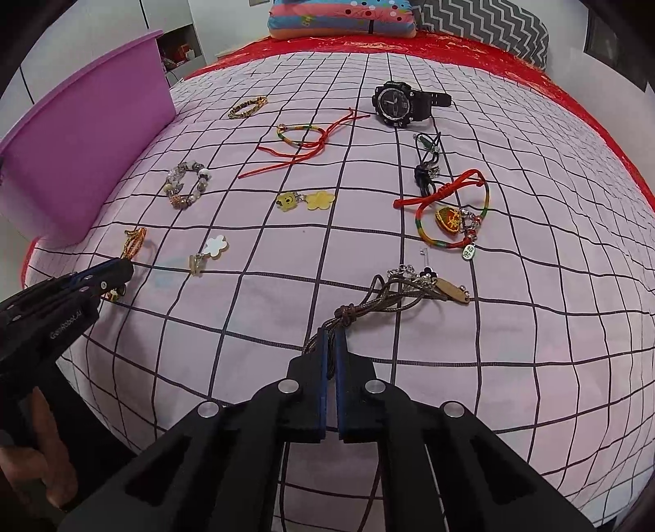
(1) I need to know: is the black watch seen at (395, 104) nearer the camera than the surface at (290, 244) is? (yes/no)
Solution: no
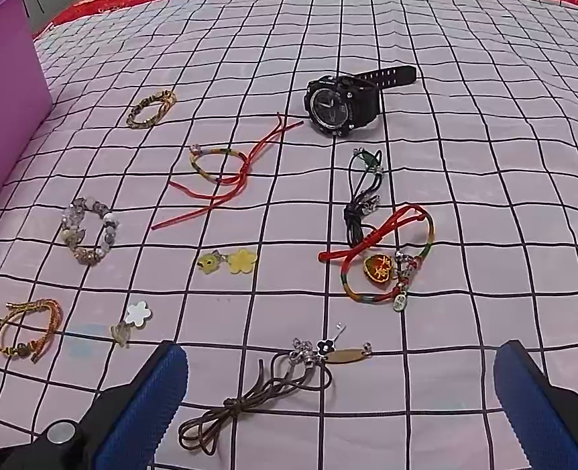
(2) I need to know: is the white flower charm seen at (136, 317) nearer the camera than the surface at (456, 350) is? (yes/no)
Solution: no
